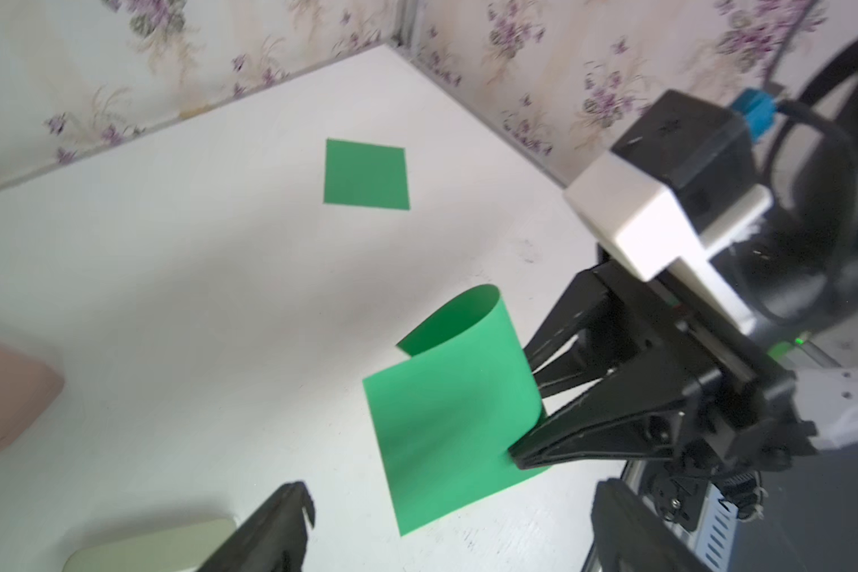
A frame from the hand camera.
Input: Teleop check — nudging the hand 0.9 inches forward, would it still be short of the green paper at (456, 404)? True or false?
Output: true
